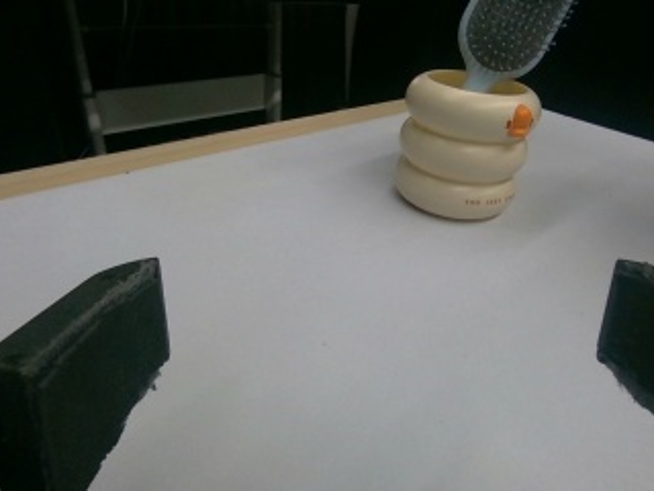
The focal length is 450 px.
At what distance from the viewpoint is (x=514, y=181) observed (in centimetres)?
35.5

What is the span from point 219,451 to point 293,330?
7.6cm

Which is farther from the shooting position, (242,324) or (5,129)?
(5,129)

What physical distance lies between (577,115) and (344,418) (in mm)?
752

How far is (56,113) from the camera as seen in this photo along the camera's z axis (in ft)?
4.217

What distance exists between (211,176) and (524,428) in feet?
1.011

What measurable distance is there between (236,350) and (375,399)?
74mm

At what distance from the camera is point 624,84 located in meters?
0.674

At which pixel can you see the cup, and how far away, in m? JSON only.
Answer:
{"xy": [462, 154], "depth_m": 0.321}

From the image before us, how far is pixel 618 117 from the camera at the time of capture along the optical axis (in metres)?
0.695

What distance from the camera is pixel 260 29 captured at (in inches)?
73.62

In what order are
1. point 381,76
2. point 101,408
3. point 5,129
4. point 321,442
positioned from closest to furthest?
1. point 101,408
2. point 321,442
3. point 5,129
4. point 381,76

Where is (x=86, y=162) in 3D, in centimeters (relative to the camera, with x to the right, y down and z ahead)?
(-23.6, -8.1, 44.3)

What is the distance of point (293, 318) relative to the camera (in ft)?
0.825

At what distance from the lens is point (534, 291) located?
0.288 m

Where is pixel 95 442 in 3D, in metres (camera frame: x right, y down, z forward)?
(-0.033, 0.028, 0.064)

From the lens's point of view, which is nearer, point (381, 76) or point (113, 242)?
point (113, 242)

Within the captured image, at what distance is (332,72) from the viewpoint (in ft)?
7.285
